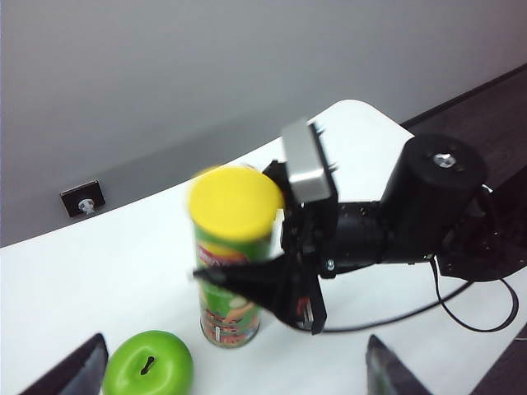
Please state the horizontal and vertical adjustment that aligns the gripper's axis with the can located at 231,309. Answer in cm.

Left 2.7 cm and down 16.6 cm.

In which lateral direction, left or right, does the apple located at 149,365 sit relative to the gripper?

Left.

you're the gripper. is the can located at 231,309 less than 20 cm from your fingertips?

No.

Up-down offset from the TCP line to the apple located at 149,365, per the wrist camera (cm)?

Down 21.7 cm.

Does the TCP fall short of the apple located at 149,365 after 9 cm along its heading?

Yes.

